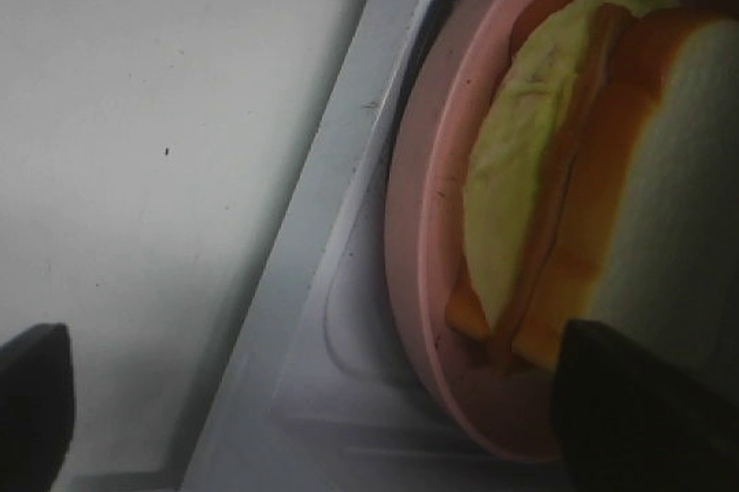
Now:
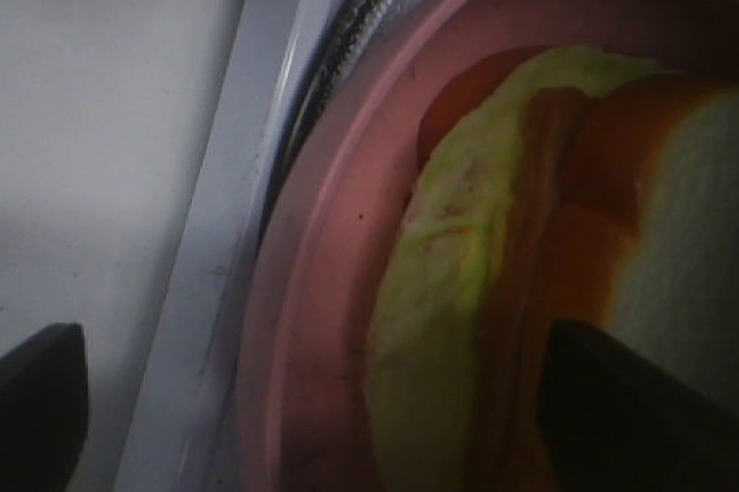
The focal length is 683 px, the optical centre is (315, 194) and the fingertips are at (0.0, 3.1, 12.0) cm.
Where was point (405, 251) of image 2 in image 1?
[503, 100]
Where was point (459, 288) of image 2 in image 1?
[533, 133]
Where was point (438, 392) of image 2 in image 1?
[510, 205]
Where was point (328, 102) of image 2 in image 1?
out of view
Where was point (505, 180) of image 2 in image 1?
[572, 63]
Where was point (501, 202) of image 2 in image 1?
[569, 76]
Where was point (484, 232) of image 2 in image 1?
[555, 96]
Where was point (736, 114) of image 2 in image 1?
[731, 35]
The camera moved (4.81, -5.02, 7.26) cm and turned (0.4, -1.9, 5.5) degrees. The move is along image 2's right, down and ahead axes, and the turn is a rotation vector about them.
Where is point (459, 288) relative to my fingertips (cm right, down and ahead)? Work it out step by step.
Match in image 1: (533, 133)
Lens distortion: small
Without the rotation = (533, 133) rotated by (-0.4, 1.9, -5.5) degrees = (551, 115)
Parallax in y = 115 - 288 = -173 px
Pixels from centre = 115 - 194 = -79 px
Depth = (focal length · move down - pixels from centre · move ahead) / parallax = (683 · (-5.02) - (-79) · 7.26) / (-173) = (-3428.66 - (-573.54)) / (-173) = -2855.12 / (-173) = 16.5 cm
Right of the camera = (x - centre x) · depth / focal length = (459 - 315) · 16.5 / 683 = 3.5 cm
Down from the camera = (y - centre y) · depth / focal length = (288 - 194) · 16.5 / 683 = 2.3 cm
From the fingertips = (right, down, depth) - fingertips = (3.5, 2.3, 16.5) - (0.0, 3.1, 12.0) = (3.5, -0.8, 4.5) cm
Would the fingertips close on that exact spot? no
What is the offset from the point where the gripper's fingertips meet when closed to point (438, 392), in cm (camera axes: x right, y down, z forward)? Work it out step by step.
Match in image 1: (510, 205)
Lens distortion: small
Without the rotation = (510, 205) rotated by (-0.4, 1.9, -5.5) degrees = (535, 190)
Parallax in y = 190 - 392 = -202 px
Pixels from centre = 190 - 194 = -4 px
Depth = (focal length · move down - pixels from centre · move ahead) / parallax = (683 · (-5.02) - (-4) · 7.26) / (-202) = (-3428.66 - (-29.04)) / (-202) = -3399.62 / (-202) = 16.8 cm
Right of the camera = (x - centre x) · depth / focal length = (438 - 315) · 16.8 / 683 = 3.0 cm
Down from the camera = (y - centre y) · depth / focal length = (392 - 194) · 16.8 / 683 = 4.9 cm
From the fingertips = (right, down, depth) - fingertips = (3.0, 4.9, 16.8) - (0.0, 3.1, 12.0) = (3.0, 1.8, 4.8) cm
Would the fingertips close on that exact spot? no
